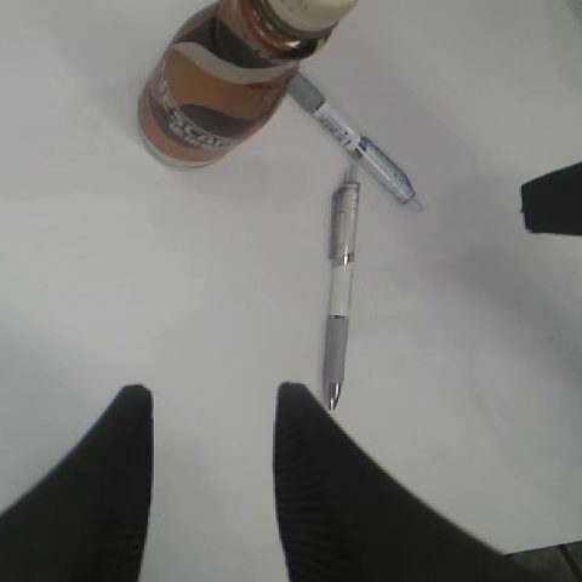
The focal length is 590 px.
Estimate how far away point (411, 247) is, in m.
0.39
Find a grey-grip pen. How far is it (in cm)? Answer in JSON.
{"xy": [307, 96], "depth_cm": 36.5}
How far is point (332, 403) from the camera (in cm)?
36.0
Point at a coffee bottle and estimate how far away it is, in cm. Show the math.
Location: (216, 87)
Edges: (185, 24), (281, 97)
Span in the image = sqrt((281 - 185)^2 + (97 - 24)^2) = 121 px
Actual span: about 5.2 cm
Distance from the camera = focal length * actual span / span in the image = 590 * 5.2 / 121 = 25.4 cm
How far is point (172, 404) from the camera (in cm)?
33.0
